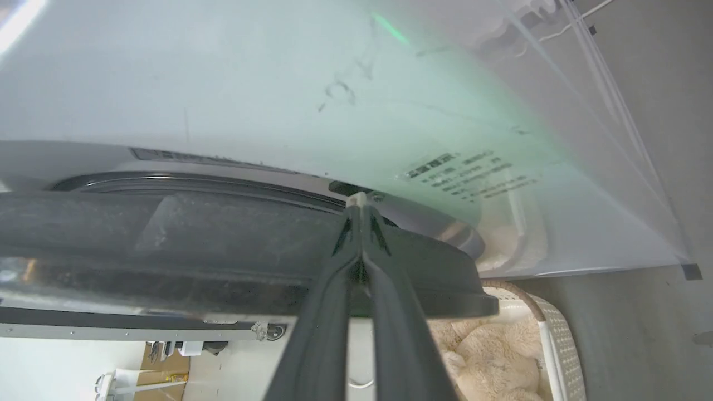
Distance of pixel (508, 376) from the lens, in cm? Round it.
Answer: About 39 centimetres.
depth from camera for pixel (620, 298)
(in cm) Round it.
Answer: Roughly 39 centimetres from the viewpoint.
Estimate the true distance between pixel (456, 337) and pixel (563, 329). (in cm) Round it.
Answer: 17 centimetres or so.
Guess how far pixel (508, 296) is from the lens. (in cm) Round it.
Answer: Somewhere near 42 centimetres.
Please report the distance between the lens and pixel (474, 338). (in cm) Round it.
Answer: Looks like 45 centimetres.
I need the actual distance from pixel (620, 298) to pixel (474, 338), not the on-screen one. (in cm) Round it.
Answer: Close to 23 centimetres.
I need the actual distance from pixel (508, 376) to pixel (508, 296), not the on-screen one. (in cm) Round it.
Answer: Just about 12 centimetres.
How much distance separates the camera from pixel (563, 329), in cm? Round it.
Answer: That's 37 centimetres.
